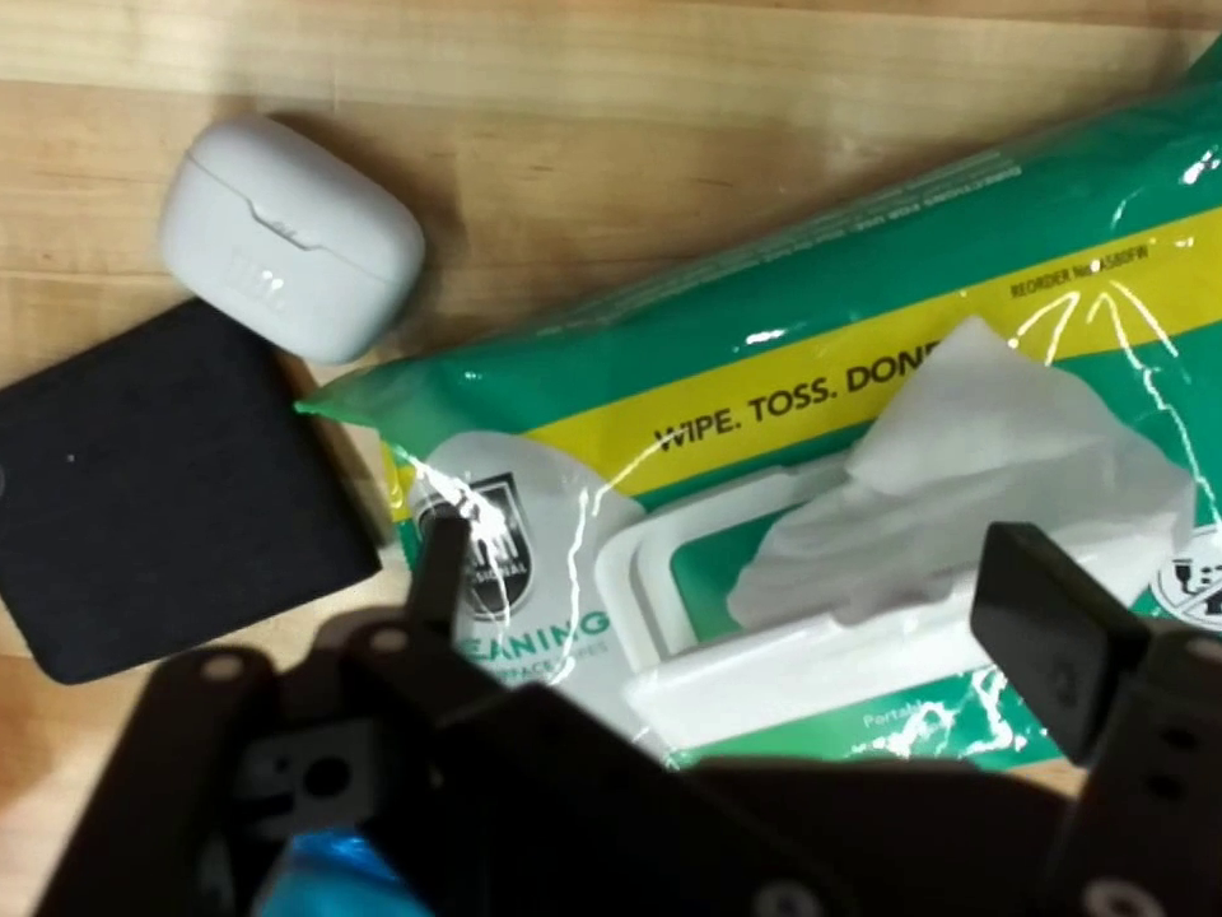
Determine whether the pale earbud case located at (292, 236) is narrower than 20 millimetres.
no
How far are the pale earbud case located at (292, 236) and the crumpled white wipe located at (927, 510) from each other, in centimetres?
15.6 centimetres
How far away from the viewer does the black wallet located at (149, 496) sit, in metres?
0.267 metres
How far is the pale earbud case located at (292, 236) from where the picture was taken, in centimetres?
22.4 centimetres
